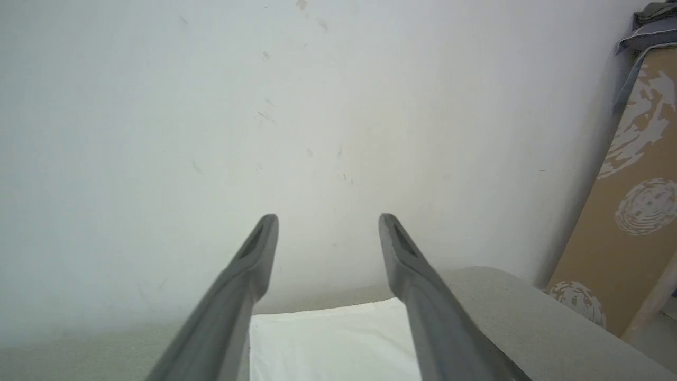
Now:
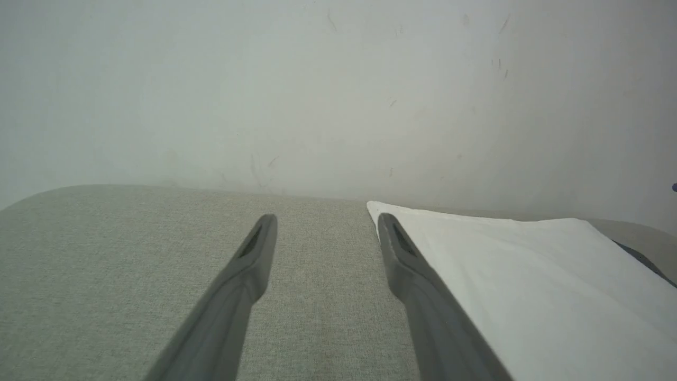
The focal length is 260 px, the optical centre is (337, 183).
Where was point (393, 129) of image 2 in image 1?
[276, 233]
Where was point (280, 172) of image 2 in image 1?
[173, 291]
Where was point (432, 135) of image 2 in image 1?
[311, 231]
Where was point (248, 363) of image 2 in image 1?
out of view
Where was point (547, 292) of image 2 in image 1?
out of view
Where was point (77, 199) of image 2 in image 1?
out of view
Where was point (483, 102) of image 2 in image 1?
[345, 199]
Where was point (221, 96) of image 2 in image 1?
[100, 236]
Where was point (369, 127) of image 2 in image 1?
hidden
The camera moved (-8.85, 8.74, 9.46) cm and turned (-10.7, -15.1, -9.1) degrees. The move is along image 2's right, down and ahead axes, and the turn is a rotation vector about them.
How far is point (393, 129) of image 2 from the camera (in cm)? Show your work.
In image 1: (276, 233)
Lens distortion: small
Corrected for the turn = (276, 233) rotated by (10.7, 15.1, 9.1) degrees = (343, 179)
Parallax in x = 343 − 393 = -50 px
Pixels from centre = 343 − 337 = 6 px
Depth = (focal length × move right − pixels from centre × move ahead) / parallax = (260 × (-8.85) − 6 × 9.46) / (-50) = (-2301 − 56.76) / (-50) = -2357.76 / (-50) = 47.2 cm
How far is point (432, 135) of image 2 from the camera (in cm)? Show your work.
In image 1: (311, 231)
Lens distortion: small
Corrected for the turn = (311, 231) rotated by (10.7, 15.1, 9.1) degrees = (376, 183)
Parallax in x = 376 − 432 = -56 px
Pixels from centre = 376 − 337 = 39 px
Depth = (focal length × move right − pixels from centre × move ahead) / parallax = (260 × (-8.85) − 39 × 9.46) / (-56) = (-2301 − 368.94) / (-56) = -2669.94 / (-56) = 47.7 cm
